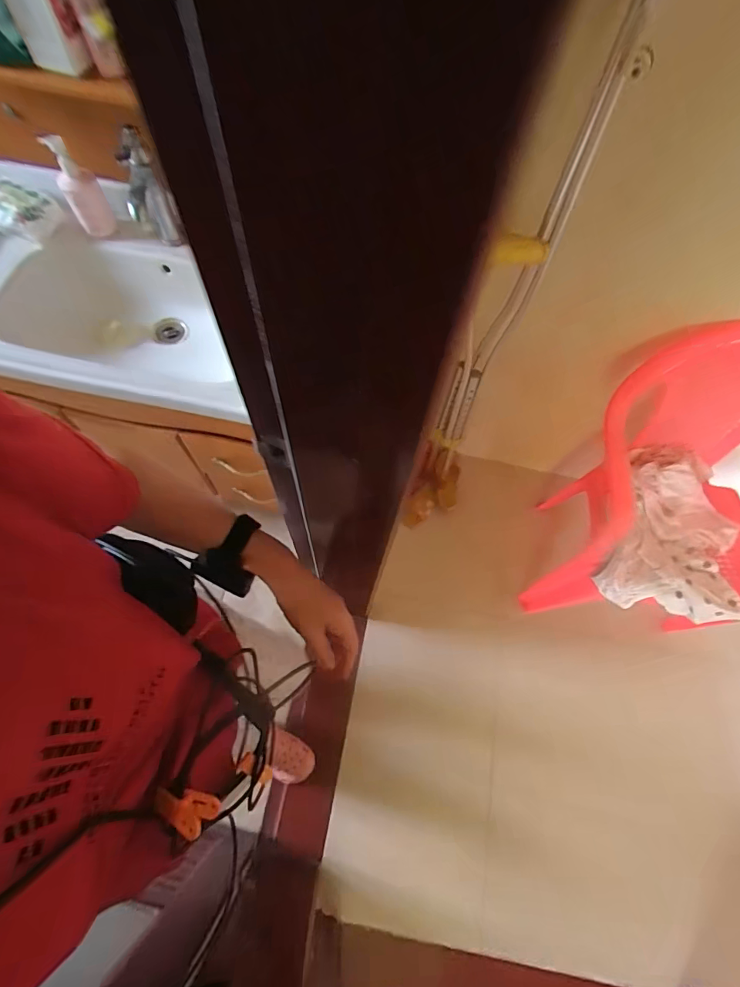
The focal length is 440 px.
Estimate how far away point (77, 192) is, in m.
0.808
